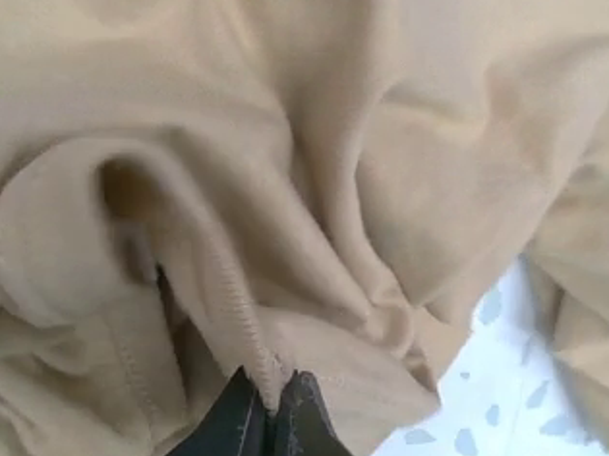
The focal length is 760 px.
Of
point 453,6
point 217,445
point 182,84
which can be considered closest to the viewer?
point 217,445

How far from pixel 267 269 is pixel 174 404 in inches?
1.59

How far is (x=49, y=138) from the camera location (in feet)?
0.558

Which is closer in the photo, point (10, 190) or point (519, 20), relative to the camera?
point (10, 190)

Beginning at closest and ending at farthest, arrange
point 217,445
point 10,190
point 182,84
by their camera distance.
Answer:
1. point 217,445
2. point 10,190
3. point 182,84

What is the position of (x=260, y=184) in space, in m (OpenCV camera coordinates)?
(-0.010, -0.010, 0.173)

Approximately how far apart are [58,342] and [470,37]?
13.8cm

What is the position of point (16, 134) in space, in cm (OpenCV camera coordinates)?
(-6.4, -2.1, 16.9)

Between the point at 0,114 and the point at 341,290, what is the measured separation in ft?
0.283

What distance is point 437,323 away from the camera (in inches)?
8.99

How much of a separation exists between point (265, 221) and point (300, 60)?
48 millimetres

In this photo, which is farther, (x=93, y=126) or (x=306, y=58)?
(x=306, y=58)

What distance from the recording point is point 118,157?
0.159m

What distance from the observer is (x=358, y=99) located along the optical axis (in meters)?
0.189

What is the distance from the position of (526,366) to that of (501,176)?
11.7cm

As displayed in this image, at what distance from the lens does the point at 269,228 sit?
17.4 cm

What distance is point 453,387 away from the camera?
0.288 meters

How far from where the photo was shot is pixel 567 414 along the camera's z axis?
12.58 inches

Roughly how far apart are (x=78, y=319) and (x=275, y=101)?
7.3 centimetres

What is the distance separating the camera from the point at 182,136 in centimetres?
17.1

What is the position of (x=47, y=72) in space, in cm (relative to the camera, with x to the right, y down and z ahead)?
(-5.8, -3.5, 17.3)

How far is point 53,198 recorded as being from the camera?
6.16 inches

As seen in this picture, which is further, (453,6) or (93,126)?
(453,6)
